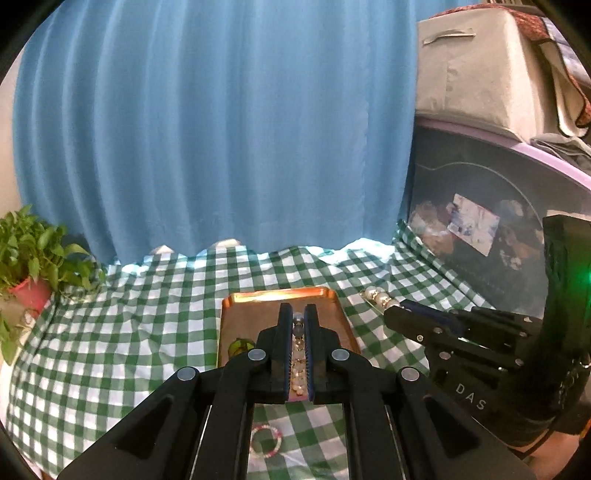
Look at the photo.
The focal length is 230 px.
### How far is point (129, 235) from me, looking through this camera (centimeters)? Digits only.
49.7

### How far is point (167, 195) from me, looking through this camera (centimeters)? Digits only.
49.5

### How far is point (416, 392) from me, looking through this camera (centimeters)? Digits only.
5.1

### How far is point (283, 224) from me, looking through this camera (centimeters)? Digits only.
59.1

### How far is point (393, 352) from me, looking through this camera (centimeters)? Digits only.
36.8

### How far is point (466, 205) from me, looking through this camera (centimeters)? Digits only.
45.3

